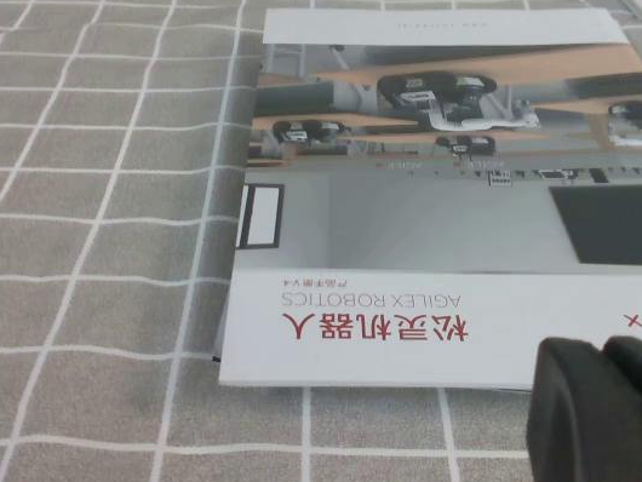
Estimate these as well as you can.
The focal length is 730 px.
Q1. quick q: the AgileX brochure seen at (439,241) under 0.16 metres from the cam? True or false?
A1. False

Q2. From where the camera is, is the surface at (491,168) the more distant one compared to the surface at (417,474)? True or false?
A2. True

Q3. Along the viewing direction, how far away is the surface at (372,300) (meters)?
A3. 0.273 metres

